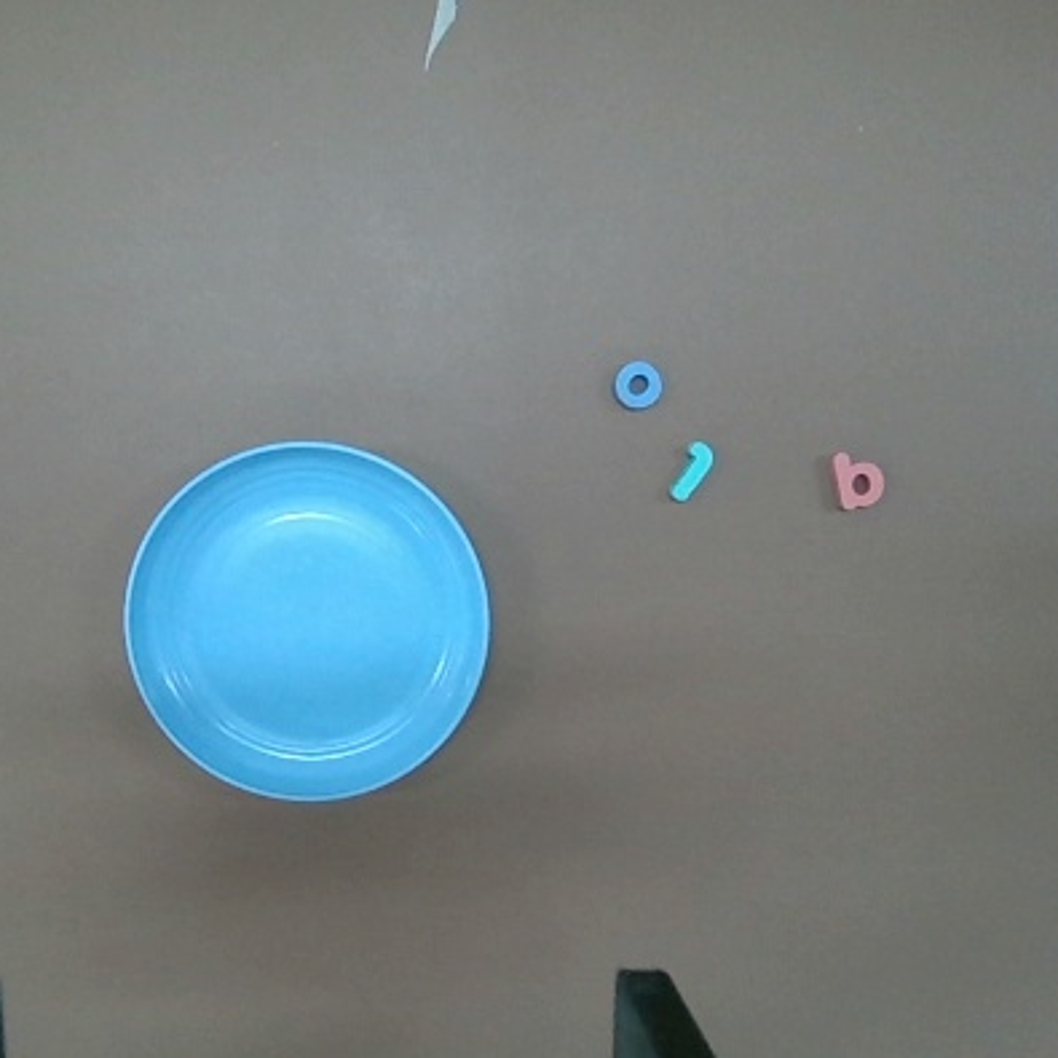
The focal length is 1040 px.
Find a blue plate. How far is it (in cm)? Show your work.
Pixel: (306, 595)
Edges: (127, 621), (488, 621)
Apparent size = 488 - 127 = 361 px
Physical size ≈ 19.7 cm
Distance = focal length × physical size / apparent size = 1040 × 19.7 / 361 = 56.8 cm
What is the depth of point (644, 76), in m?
0.543
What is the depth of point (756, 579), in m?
0.584
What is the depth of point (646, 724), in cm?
59.6
